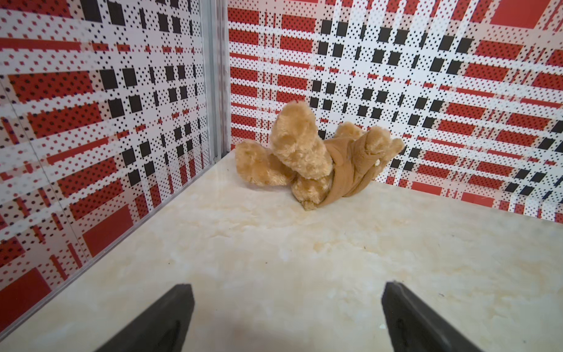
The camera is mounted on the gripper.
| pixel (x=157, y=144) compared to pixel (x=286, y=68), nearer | pixel (x=157, y=144) |
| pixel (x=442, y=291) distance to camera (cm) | 25.5 |
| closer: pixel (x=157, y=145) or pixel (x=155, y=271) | pixel (x=155, y=271) |
